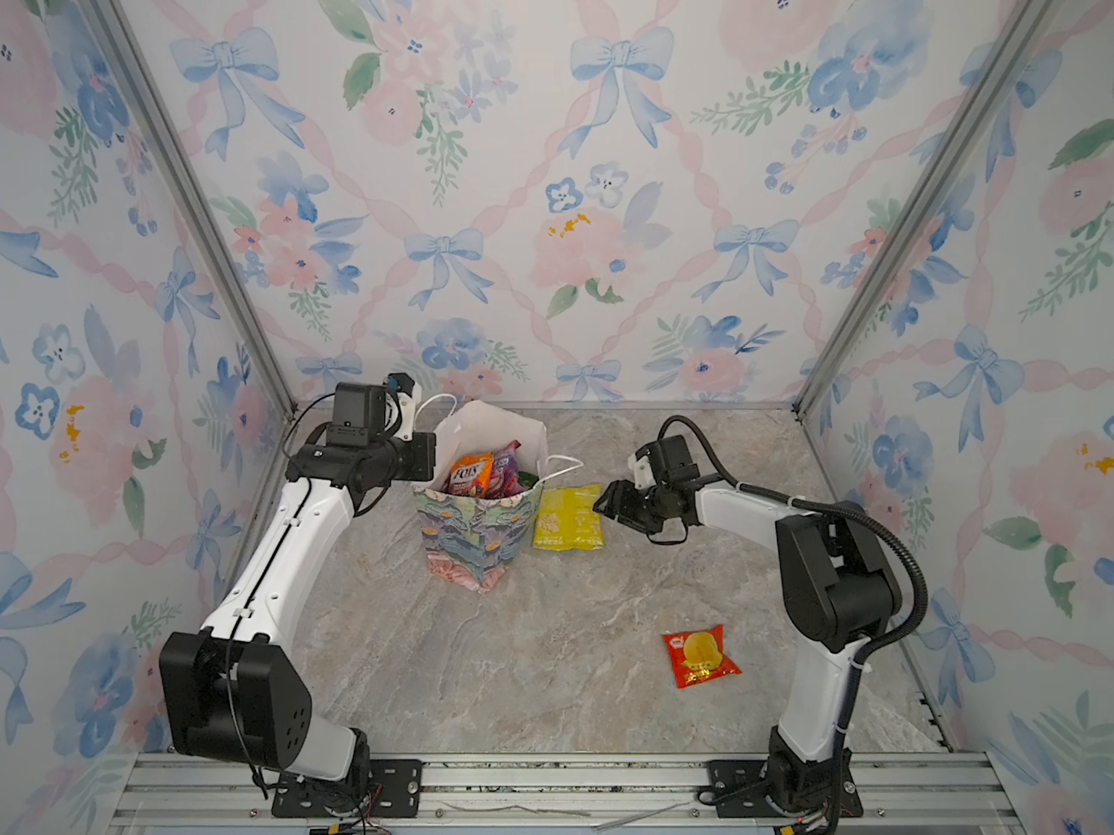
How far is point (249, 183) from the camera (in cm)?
88.9
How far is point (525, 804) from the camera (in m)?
0.745
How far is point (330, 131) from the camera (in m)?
0.840
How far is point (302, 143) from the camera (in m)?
0.849
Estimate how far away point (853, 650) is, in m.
0.560
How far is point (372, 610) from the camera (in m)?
0.926
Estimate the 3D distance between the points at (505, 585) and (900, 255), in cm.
90.3
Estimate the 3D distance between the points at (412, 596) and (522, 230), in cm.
67.2
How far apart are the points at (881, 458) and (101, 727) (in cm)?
131.7
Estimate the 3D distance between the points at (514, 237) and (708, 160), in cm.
33.7
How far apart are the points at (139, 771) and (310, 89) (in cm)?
101.9
